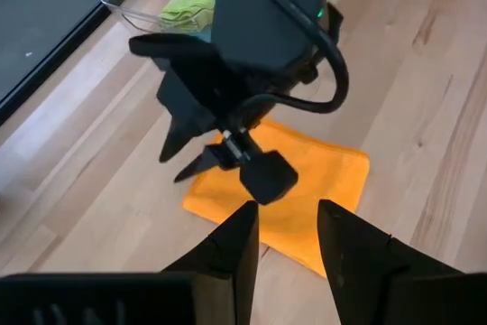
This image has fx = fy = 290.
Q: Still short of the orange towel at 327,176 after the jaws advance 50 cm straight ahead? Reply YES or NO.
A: NO
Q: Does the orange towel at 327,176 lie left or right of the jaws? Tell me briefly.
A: Right.
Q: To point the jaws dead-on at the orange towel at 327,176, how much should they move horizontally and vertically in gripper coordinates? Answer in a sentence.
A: It's 7.8 cm right and 8.3 cm down.
